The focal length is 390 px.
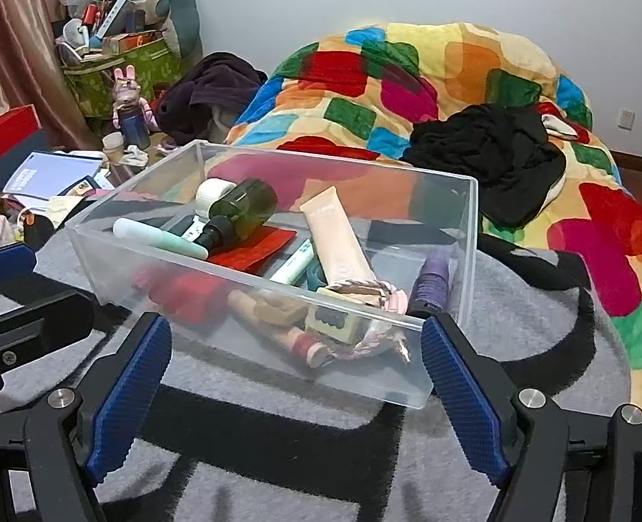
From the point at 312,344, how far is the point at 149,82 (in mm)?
1659

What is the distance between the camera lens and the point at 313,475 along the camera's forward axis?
162 mm

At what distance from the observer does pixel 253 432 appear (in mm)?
181

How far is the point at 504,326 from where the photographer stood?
23.3cm

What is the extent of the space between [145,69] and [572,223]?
5.380ft

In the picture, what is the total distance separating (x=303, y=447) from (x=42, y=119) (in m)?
1.88

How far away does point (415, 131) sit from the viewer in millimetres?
666

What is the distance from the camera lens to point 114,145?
0.95 meters

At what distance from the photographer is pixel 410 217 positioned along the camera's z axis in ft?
0.94

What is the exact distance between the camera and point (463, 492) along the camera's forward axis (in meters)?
0.15

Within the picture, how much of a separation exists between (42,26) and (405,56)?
1.70 m

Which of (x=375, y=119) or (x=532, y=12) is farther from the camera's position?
(x=532, y=12)

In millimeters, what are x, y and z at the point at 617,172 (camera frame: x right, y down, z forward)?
(586, -151, 577)

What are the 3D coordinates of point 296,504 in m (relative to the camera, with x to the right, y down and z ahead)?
(-0.009, 0.111, 0.150)

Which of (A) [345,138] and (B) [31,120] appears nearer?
(A) [345,138]

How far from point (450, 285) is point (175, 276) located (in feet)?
0.54

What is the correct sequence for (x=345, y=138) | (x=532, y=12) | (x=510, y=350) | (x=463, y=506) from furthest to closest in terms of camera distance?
1. (x=532, y=12)
2. (x=345, y=138)
3. (x=510, y=350)
4. (x=463, y=506)

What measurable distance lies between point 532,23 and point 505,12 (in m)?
0.13

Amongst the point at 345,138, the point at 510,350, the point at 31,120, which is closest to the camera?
the point at 510,350

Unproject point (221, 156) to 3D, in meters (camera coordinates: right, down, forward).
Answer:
(-0.084, -0.088, 0.313)

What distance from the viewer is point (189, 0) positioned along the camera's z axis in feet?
4.56

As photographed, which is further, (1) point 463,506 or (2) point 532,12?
(2) point 532,12

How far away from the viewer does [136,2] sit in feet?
4.37
